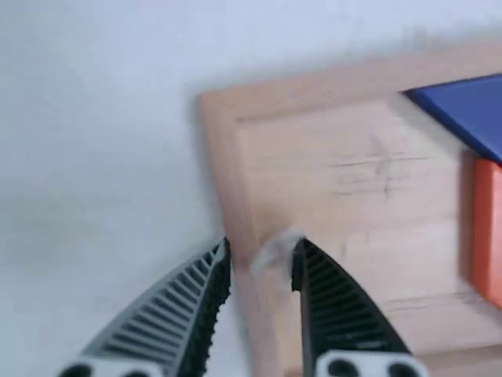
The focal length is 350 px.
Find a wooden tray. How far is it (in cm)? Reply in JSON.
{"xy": [328, 153], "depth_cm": 11.2}
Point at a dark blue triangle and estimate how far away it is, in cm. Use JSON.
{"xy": [467, 105], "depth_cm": 10.3}
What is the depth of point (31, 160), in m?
0.111
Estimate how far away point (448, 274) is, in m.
0.125
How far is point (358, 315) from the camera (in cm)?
9.1
